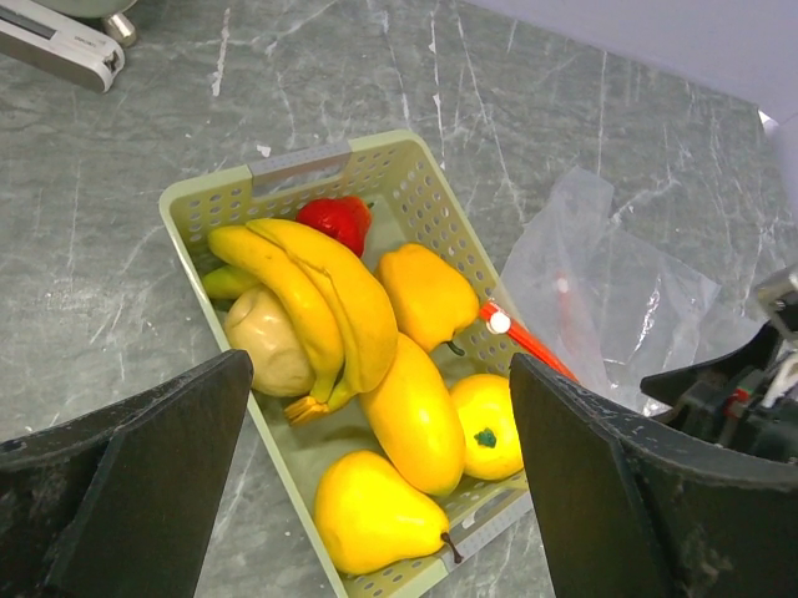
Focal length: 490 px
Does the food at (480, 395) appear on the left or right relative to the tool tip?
right
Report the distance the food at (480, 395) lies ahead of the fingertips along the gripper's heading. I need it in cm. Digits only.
10
